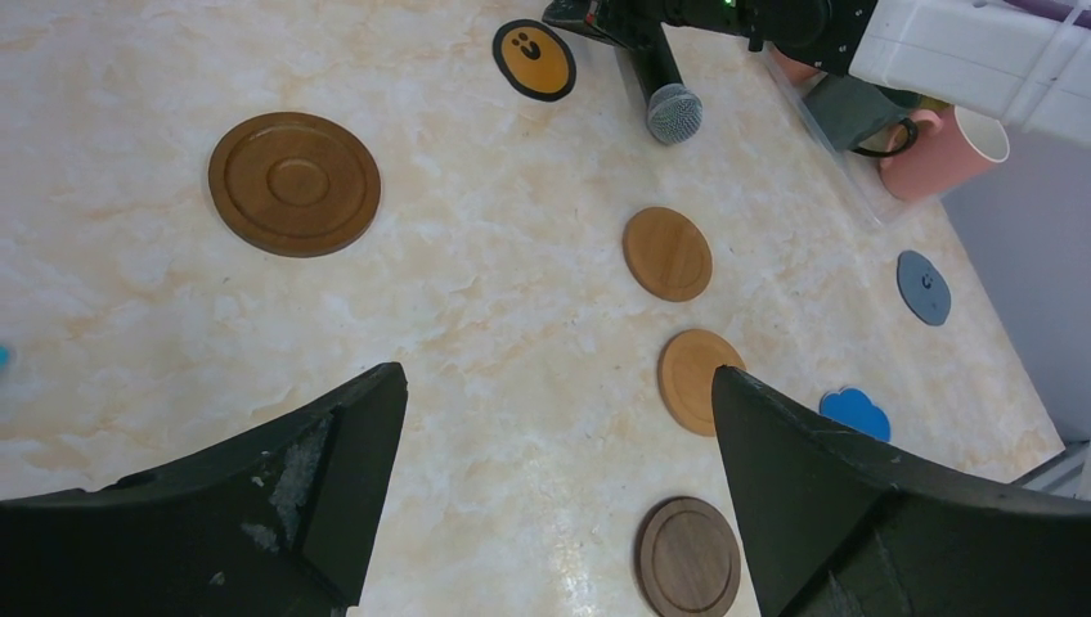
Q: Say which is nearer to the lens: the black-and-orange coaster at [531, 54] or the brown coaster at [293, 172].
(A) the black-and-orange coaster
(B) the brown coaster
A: B
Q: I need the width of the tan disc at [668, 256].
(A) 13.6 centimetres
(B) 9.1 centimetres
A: B
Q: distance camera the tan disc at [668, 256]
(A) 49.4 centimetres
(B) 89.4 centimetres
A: A
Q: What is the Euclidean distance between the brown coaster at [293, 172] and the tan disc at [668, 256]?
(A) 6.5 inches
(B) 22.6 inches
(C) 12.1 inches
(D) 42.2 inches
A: C
